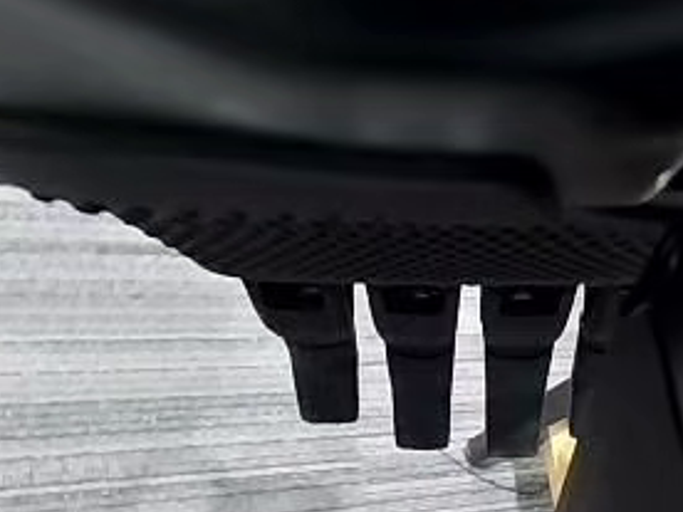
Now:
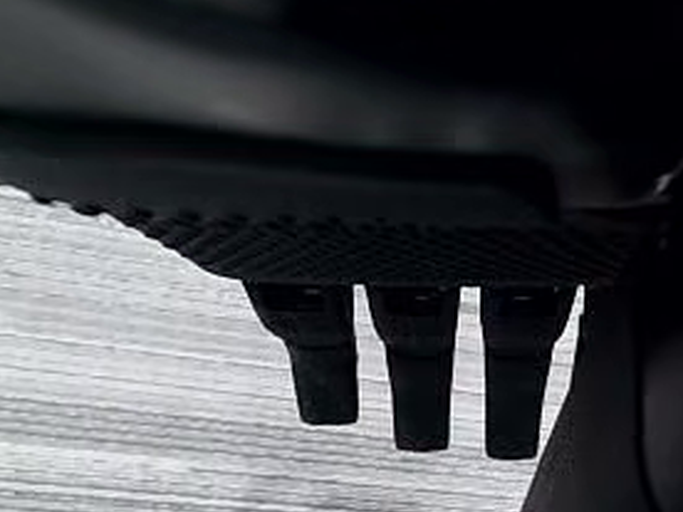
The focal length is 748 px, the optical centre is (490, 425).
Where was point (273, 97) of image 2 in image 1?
on the gripper
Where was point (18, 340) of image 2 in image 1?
out of view
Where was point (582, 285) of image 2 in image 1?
on the gripper
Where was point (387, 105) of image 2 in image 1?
on the gripper
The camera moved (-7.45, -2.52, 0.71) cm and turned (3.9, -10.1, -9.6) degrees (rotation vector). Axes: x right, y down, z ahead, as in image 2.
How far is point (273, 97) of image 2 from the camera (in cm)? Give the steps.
Same point in image 1: it moves with the camera, so can't triangulate
Depth: about 4.9 cm
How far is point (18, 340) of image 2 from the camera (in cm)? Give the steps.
Same point in image 1: out of view, so can't triangulate
Depth: about 51.1 cm
